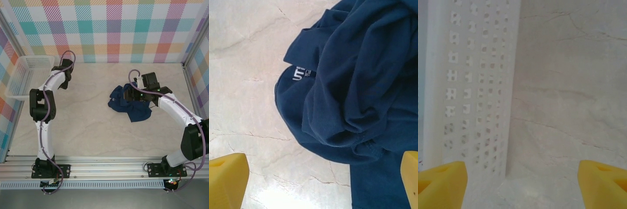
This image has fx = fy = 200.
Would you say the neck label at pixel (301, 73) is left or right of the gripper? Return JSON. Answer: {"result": "left"}
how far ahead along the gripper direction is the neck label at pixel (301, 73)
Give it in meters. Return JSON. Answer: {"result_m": 0.159}
